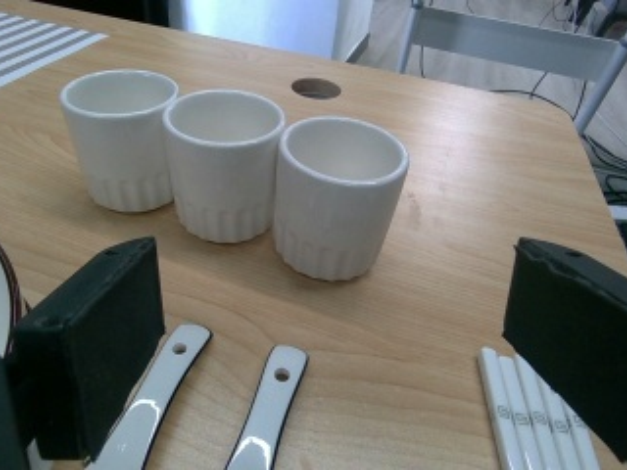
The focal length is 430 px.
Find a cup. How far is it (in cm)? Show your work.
Position in the image: (343, 161)
Opposite edges: (328, 278), (349, 120)
Apparent span = √((349 - 328)² + (278 - 120)²) = 159 px
Physical span ≈ 8.5 cm
Depth = focal length × physical span / apparent span = 430 × 8.5 / 159 = 23.0 cm
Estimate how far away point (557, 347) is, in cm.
8.1
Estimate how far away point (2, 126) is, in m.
0.322
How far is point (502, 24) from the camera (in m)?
1.532
